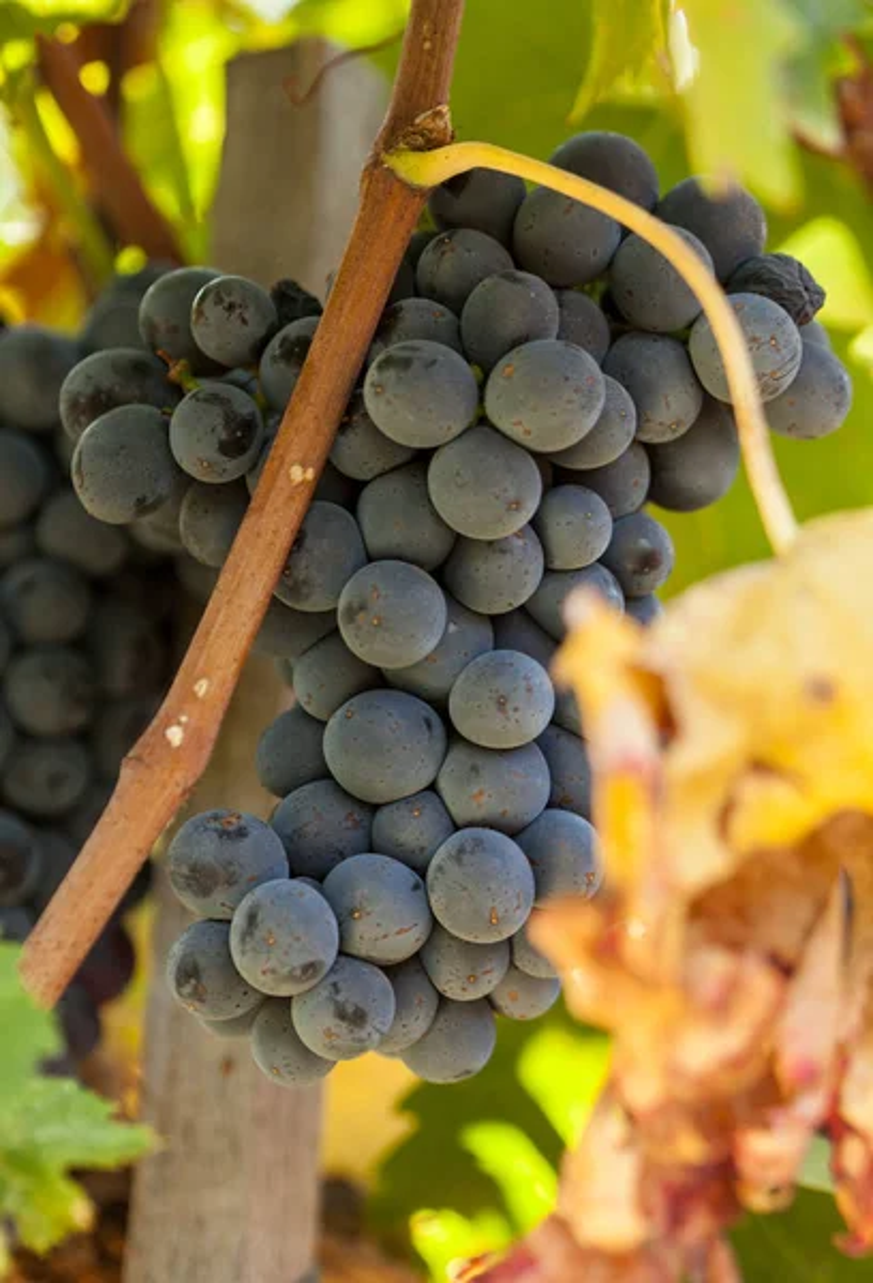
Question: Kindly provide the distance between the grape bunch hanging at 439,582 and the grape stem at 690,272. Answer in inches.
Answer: Straight line: 2.8 inches.

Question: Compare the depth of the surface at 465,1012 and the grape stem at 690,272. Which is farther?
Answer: That's the surface at 465,1012.

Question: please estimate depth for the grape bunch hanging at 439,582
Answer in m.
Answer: It's roughly 0.289 metres from the lens.

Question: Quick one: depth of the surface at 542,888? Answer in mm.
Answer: That's 276 millimetres.

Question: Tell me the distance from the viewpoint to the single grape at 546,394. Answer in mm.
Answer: About 272 millimetres from the camera.

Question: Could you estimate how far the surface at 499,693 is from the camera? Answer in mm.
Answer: I'd estimate 276 millimetres.

